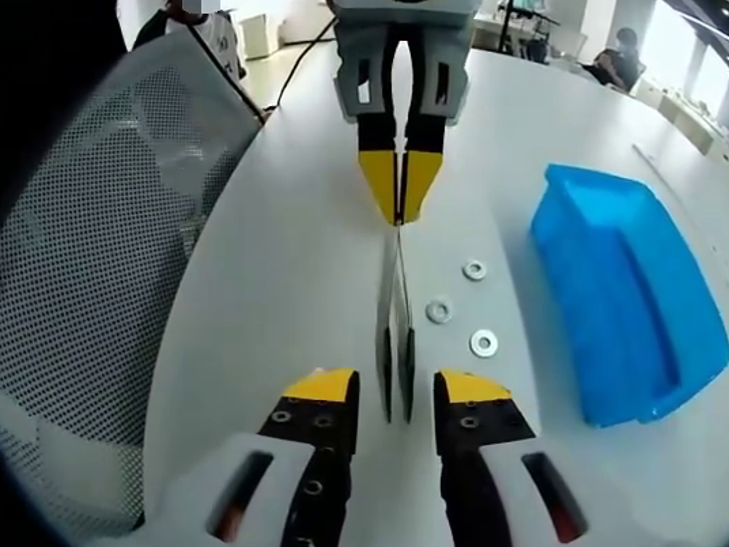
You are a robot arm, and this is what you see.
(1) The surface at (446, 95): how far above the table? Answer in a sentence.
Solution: Its height is 9 cm.
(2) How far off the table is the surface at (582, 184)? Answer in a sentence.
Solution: It's 4 cm up.
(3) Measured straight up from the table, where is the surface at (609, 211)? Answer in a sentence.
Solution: It's 2 cm up.
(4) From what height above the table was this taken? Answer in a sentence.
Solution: It's 14 cm up.
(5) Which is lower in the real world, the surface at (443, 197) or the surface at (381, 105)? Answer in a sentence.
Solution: The surface at (443, 197) is lower.
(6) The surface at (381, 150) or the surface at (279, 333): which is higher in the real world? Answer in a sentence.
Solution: The surface at (381, 150) is higher.
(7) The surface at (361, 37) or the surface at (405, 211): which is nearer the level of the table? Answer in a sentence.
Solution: It's the surface at (405, 211).
